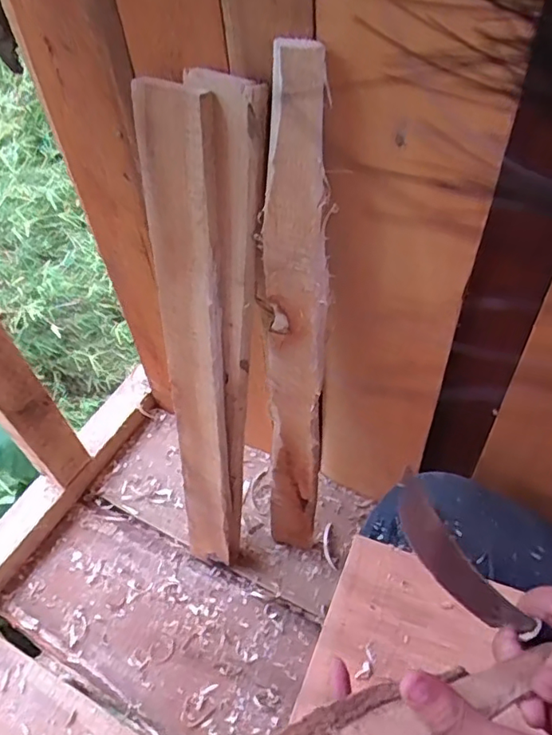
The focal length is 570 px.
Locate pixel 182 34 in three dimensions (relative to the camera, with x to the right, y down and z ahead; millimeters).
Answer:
(-62, -219, 372)

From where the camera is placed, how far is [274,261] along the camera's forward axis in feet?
1.398

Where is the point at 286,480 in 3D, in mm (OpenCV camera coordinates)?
(11, 118, 594)

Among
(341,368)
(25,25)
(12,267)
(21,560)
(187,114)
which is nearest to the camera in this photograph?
(187,114)

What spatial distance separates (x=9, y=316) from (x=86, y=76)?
7.252 ft

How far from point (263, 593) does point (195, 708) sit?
0.432 ft

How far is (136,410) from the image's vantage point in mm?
773

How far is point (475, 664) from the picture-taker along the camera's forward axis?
38.6 centimetres

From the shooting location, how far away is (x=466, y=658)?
0.389m

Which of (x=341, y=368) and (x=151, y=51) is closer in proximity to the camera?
(x=151, y=51)

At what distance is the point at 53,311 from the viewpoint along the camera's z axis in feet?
8.799

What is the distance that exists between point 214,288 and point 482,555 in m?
0.304

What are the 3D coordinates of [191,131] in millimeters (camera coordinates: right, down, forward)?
(-56, -157, 376)

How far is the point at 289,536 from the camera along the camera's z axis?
662 mm

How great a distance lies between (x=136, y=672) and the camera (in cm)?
60.3

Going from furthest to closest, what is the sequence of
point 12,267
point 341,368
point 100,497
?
1. point 12,267
2. point 100,497
3. point 341,368

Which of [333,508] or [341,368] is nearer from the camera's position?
[341,368]

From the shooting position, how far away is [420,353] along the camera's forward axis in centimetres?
50.2

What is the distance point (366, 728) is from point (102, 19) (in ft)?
1.503

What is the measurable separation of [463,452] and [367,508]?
0.532 ft

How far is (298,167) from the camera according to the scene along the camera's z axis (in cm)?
36.5

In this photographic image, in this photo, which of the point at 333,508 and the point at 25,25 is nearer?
the point at 25,25

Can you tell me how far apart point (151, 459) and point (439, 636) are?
18.48 inches
